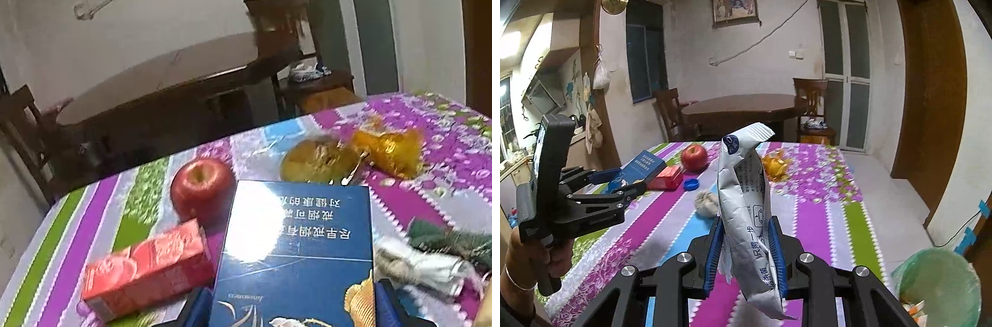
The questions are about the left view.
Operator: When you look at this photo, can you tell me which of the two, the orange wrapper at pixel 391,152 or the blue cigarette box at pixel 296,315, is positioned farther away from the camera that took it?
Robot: the orange wrapper
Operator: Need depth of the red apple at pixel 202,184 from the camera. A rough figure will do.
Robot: 37cm
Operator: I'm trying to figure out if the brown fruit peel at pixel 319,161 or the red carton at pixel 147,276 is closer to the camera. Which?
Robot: the red carton
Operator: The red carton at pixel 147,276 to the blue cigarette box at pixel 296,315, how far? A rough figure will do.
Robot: 23cm
